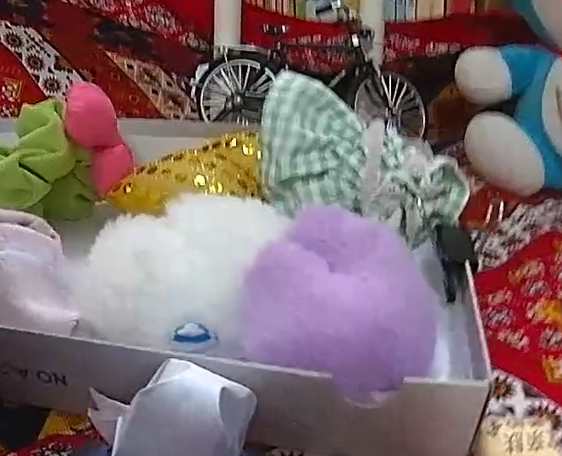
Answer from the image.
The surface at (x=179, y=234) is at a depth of 22.9 cm.
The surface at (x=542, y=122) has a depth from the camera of 40.2 cm.
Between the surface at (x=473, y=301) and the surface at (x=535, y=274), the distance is 10.3 cm.
